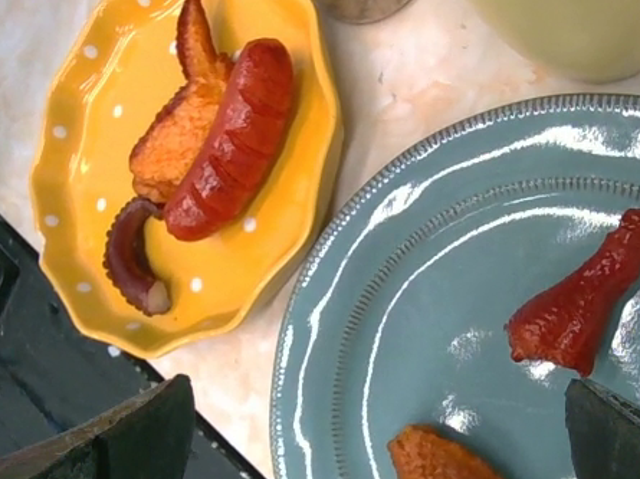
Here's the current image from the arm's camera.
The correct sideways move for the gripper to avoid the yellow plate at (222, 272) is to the right.
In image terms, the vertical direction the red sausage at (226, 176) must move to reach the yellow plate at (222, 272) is down.
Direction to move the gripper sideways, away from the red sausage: right.
